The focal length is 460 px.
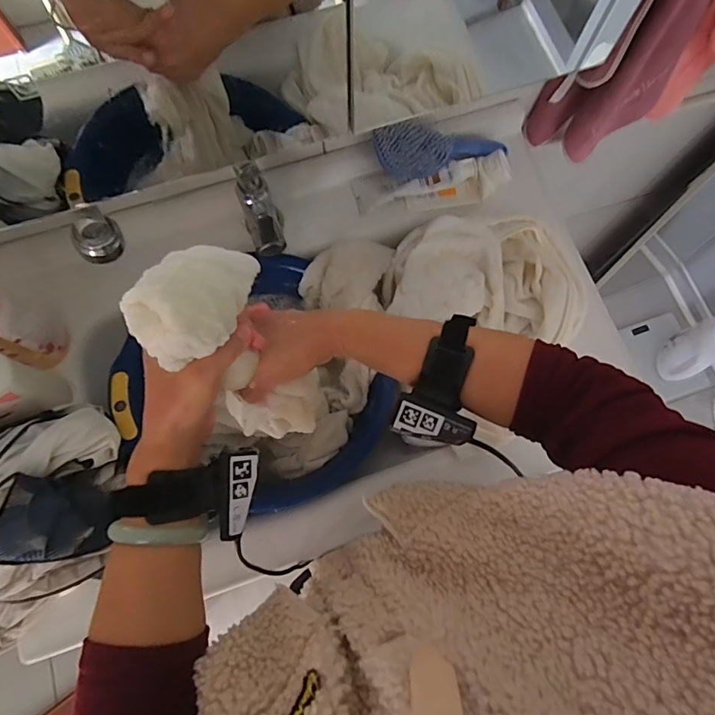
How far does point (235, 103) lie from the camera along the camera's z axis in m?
0.72

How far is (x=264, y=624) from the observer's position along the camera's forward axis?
0.32 metres

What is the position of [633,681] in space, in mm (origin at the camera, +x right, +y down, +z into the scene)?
(120, 141, 197)

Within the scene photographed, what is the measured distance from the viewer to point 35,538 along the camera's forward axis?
0.43 meters

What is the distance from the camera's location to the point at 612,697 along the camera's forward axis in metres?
0.20

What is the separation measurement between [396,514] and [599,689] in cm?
16.5

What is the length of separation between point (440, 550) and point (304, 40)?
0.77 meters

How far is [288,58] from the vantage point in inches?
29.20

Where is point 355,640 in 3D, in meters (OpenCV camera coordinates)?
(-0.001, 0.166, 0.267)

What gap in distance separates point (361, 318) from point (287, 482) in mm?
336

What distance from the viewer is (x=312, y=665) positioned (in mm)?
262

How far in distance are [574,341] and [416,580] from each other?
39.7 cm

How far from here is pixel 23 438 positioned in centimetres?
49.4

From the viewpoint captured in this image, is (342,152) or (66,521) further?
(342,152)

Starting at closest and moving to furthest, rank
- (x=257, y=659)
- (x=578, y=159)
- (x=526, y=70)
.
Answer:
(x=257, y=659), (x=578, y=159), (x=526, y=70)

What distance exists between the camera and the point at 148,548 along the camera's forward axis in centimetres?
32.7

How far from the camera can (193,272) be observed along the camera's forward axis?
0.29 m

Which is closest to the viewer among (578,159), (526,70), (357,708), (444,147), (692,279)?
(357,708)

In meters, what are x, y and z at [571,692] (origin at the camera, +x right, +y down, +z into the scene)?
(0.098, 0.153, 0.207)

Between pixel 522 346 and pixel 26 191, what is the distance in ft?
2.08

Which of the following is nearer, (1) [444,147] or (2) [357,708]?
(2) [357,708]

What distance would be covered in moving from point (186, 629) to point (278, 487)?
30.9 cm
